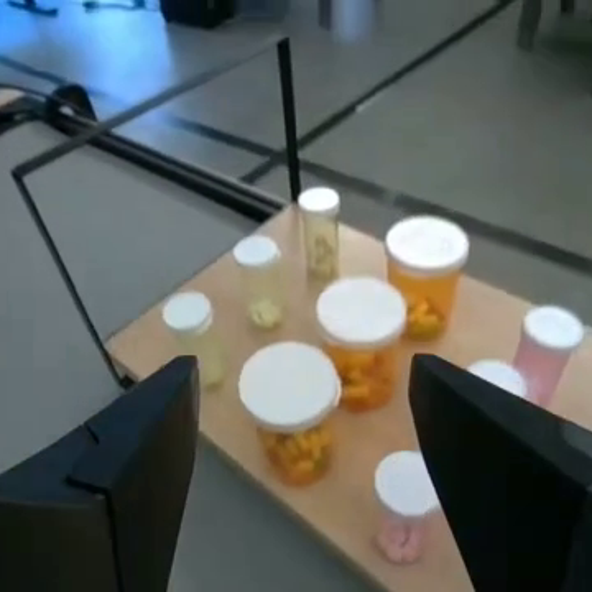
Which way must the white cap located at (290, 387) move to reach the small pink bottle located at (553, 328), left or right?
right
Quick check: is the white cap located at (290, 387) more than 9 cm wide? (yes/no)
No.
